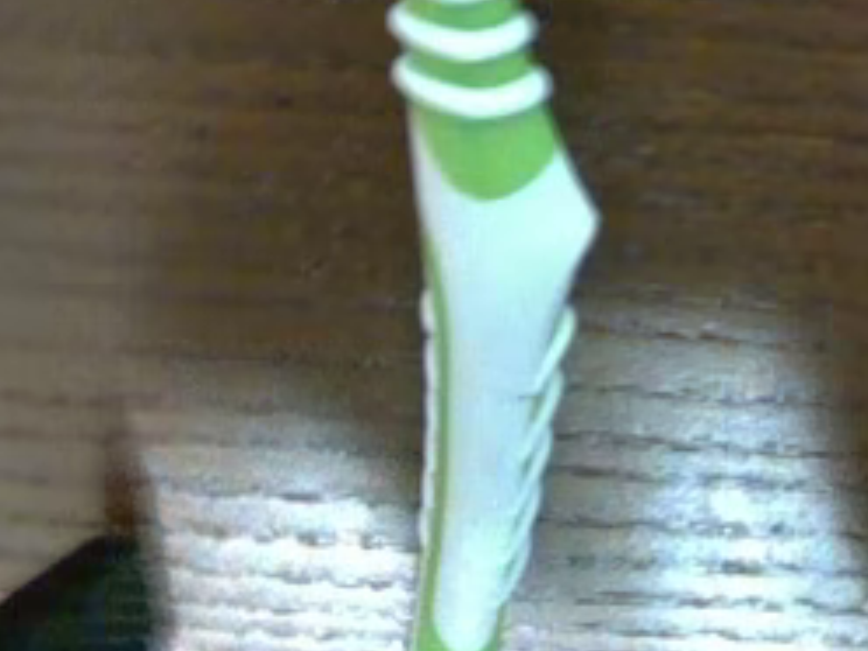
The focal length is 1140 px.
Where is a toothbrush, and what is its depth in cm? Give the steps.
Location: (509, 222)
Opposite edges: (414, 185), (579, 185)
Size in the image = 579 - 414 = 165 px
Physical size ~ 1.1 cm
Depth = focal length * physical size / size in the image = 1140 * 1.1 / 165 = 7.6 cm
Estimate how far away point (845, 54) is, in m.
0.079
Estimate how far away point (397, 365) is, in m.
0.089
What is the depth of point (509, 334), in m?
0.074
